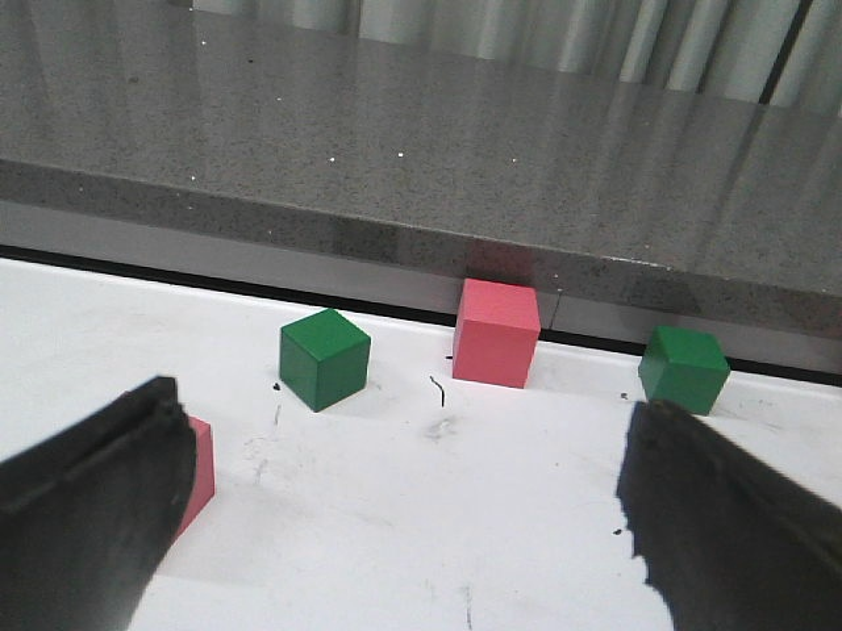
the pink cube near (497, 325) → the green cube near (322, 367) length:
13.5 cm
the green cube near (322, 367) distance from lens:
44.7 cm
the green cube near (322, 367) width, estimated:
7.5 cm
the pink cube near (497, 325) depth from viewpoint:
48.6 cm
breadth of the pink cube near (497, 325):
6.2 cm
